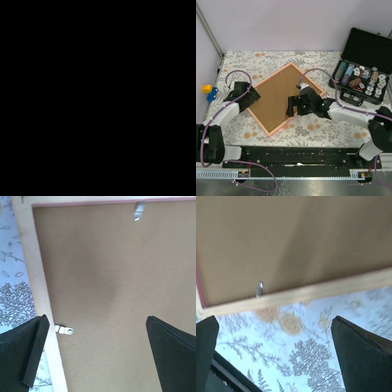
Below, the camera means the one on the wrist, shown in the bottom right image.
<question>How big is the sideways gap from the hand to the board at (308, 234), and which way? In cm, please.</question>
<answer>Around 3.9 centimetres right.</answer>
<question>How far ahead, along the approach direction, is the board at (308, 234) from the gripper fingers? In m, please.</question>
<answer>Something like 0.118 metres.</answer>
